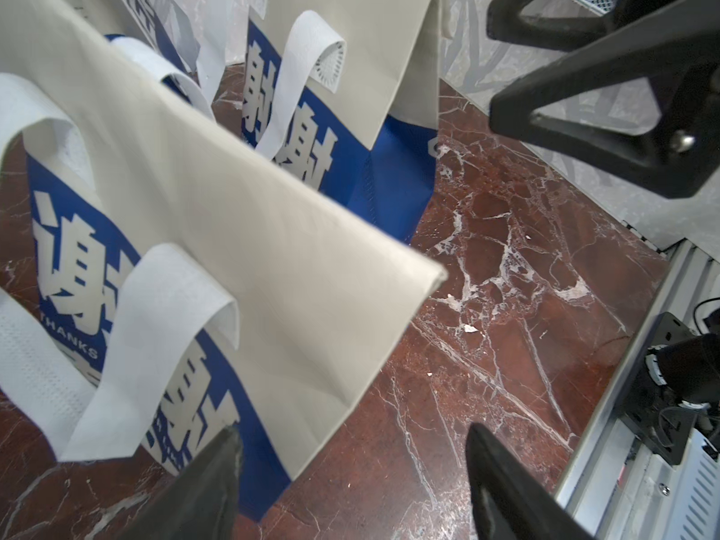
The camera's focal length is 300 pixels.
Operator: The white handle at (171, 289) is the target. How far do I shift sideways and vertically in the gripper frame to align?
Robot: 2.4 in left and 1.5 in up
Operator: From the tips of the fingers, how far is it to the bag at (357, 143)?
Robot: 5.8 in
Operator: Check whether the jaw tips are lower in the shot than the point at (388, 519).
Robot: no
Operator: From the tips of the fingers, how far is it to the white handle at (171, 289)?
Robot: 2.9 in
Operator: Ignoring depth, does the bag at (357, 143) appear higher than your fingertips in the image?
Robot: yes
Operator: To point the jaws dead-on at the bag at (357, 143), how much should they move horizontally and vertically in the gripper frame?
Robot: 0.1 in right and 2.7 in up
